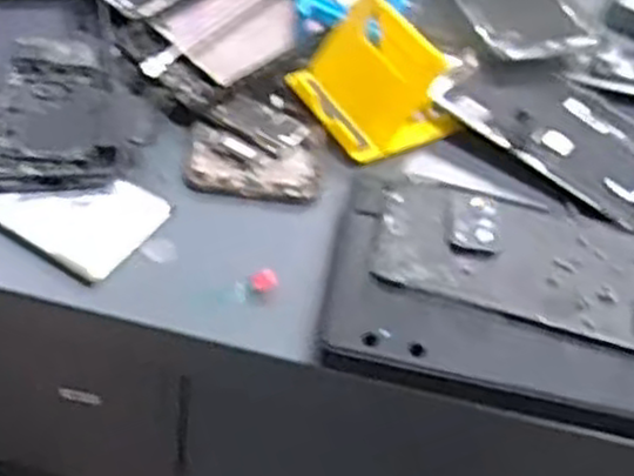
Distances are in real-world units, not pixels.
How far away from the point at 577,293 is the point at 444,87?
0.488 ft

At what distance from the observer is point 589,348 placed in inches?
15.50

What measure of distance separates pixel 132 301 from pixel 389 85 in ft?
0.593

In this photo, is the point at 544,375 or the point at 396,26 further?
the point at 396,26

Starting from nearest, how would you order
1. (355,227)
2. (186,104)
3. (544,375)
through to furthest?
(544,375) → (355,227) → (186,104)

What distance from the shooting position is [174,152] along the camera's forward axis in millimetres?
457

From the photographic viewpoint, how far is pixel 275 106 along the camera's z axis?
48.7 cm

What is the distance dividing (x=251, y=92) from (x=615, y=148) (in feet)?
0.643

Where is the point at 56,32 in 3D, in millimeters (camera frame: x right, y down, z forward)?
(-147, -116, 494)

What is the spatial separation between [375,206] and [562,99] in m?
0.153

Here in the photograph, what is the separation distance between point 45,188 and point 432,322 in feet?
0.632

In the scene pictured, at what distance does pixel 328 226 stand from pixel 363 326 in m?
0.061

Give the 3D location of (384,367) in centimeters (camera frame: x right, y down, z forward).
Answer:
(2.8, 5.4, 38.4)

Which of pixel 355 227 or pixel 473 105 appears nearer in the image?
pixel 355 227

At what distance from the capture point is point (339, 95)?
0.485 meters

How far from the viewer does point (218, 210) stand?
1.441 feet

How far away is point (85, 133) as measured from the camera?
17.30 inches

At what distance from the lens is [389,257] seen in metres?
0.412

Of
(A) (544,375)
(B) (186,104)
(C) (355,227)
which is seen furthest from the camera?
(B) (186,104)

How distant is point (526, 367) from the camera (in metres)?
0.385

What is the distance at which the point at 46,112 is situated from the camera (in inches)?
17.39

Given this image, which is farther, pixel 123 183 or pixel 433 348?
pixel 123 183

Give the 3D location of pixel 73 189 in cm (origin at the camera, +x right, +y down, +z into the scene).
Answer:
(-11.9, -2.3, 42.8)
